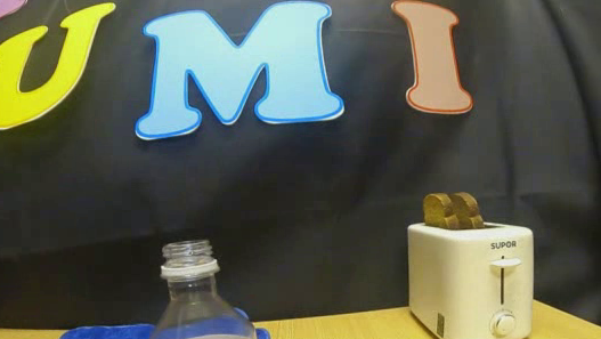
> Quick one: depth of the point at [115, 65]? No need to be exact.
61cm
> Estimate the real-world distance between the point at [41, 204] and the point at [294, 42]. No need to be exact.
57cm
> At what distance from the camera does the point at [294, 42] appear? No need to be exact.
64cm
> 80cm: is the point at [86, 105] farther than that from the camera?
no
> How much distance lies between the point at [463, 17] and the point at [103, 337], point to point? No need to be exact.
95cm
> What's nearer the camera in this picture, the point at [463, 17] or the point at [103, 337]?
the point at [103, 337]
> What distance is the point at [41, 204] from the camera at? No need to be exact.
56cm
